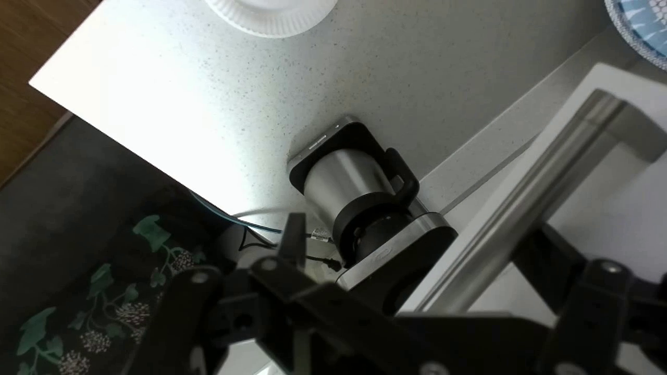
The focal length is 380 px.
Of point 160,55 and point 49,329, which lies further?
point 49,329

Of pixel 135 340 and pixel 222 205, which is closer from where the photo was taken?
pixel 222 205

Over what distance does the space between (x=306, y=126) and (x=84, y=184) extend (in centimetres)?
68.3

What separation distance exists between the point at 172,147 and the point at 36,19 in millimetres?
963

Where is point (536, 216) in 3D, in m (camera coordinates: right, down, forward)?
(0.073, 0.010, 0.140)

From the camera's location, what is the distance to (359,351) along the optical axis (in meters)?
0.077

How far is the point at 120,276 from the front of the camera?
1065 mm

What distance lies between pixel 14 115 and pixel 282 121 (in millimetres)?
1192

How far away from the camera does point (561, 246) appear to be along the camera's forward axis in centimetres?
13.0

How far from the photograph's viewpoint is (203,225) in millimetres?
1107

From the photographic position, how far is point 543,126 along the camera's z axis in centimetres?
76.5

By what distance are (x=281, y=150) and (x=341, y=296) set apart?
626 millimetres

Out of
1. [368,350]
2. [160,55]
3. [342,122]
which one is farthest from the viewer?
[342,122]

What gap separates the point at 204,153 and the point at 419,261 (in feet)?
1.340

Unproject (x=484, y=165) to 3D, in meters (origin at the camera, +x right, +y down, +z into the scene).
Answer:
(0.308, -0.049, 0.795)

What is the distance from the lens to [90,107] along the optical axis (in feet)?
1.830

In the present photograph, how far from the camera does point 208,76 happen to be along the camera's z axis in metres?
0.589

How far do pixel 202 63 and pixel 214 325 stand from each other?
0.550m

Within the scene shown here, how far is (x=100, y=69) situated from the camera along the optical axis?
53.5 centimetres

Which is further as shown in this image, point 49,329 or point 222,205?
point 49,329

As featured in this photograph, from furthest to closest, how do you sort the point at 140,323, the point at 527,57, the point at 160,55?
the point at 140,323, the point at 527,57, the point at 160,55

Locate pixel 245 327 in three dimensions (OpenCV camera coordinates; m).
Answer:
(-0.027, 0.042, 0.115)

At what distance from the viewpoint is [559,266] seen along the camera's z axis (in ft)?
0.416
